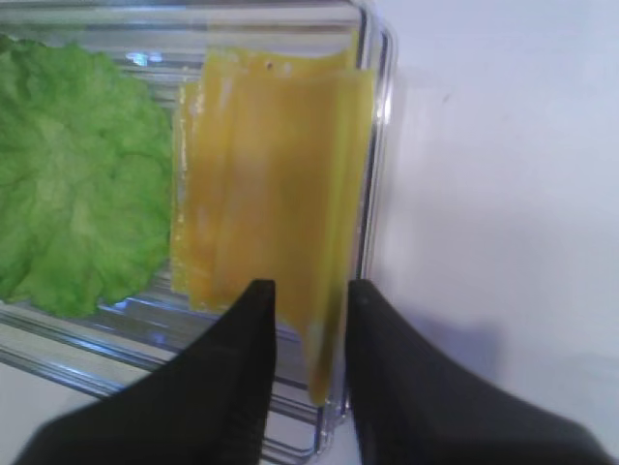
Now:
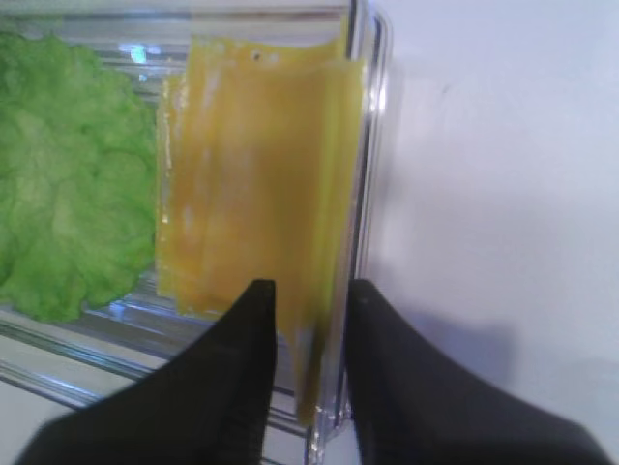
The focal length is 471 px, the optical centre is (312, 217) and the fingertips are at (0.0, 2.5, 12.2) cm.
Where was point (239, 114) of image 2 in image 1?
[252, 120]
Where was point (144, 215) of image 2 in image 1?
[159, 215]
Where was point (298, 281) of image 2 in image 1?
[309, 279]
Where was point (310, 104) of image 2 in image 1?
[322, 110]
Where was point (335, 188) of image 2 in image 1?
[346, 188]
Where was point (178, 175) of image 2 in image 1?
[193, 177]
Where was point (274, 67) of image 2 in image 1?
[286, 76]
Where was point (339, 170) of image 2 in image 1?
[349, 174]
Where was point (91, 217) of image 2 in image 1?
[108, 217]
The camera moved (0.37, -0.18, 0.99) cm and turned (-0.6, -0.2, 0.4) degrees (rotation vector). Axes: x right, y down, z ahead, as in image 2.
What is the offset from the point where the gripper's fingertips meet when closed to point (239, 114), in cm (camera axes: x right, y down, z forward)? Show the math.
Match in image 1: (252, 120)
Lens distortion: small
Corrected for the turn = (252, 120) rotated by (0.6, 0.2, -0.4) degrees = (253, 115)
Disparity in x = 253 − 239 = 14 px
Pixels from centre = 253 − 312 = -59 px
Depth = (focal length × move right − pixels from centre × move ahead) / disparity = (471 × 0.37 − (-59) × 0.99) / 14 = (174.27 − (-58.41)) / 14 = 232.68 / 14 = 16.6 cm
Right of the camera = (x − centre x) × depth / focal length = (239 − 312) × 16.6 / 471 = -2.6 cm
Down from the camera = (y − centre y) × depth / focal length = (114 − 217) × 16.6 / 471 = -3.6 cm
Offset = (right, down, depth) − fingertips = (-2.6, -3.6, 16.6) − (0.0, 2.5, 12.2) = (-2.6, -6.1, 4.4) cm
Between the fingers? no
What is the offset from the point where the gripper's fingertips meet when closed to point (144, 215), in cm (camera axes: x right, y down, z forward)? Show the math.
Match in image 1: (159, 215)
Lens distortion: small
Corrected for the turn = (159, 215) rotated by (0.6, 0.2, -0.4) degrees = (161, 211)
Disparity in x = 161 − 144 = 17 px
Pixels from centre = 161 − 312 = -151 px
Depth = (focal length × move right − pixels from centre × move ahead) / disparity = (471 × 0.37 − (-151) × 0.99) / 17 = (174.27 − (-149.49)) / 17 = 323.76 / 17 = 19.0 cm
Right of the camera = (x − centre x) × depth / focal length = (144 − 312) × 19.0 / 471 = -6.8 cm
Down from the camera = (y − centre y) × depth / focal length = (215 − 217) × 19.0 / 471 = -0.1 cm
Offset = (right, down, depth) − fingertips = (-6.8, -0.1, 19.0) − (0.0, 2.5, 12.2) = (-6.8, -2.6, 6.8) cm
Between the fingers? no
